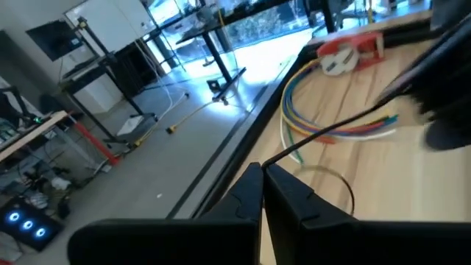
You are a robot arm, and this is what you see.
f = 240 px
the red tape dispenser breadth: 8 cm
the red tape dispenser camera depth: 52 cm
